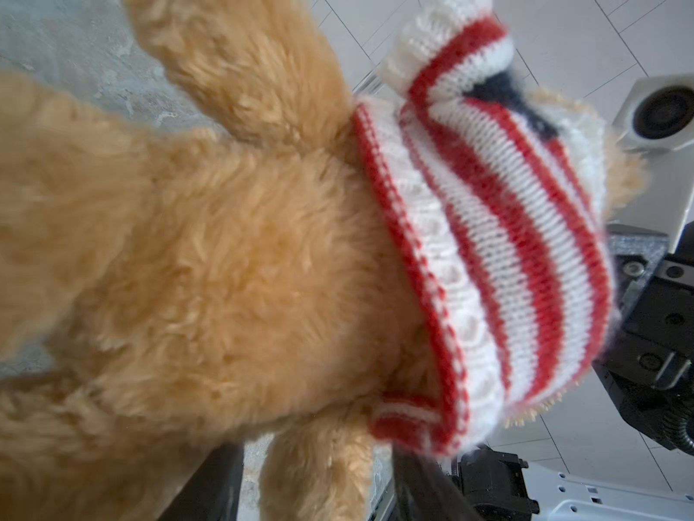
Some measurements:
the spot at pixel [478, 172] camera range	7.6 centimetres.
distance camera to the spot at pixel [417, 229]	6.8 centimetres.
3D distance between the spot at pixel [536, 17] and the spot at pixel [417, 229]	81.3 centimetres.
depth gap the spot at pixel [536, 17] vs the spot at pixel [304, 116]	56.9 centimetres.
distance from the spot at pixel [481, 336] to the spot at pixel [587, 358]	3.0 centimetres.
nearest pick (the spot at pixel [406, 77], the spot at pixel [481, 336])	The spot at pixel [481, 336].
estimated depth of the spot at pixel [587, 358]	7.4 centimetres.
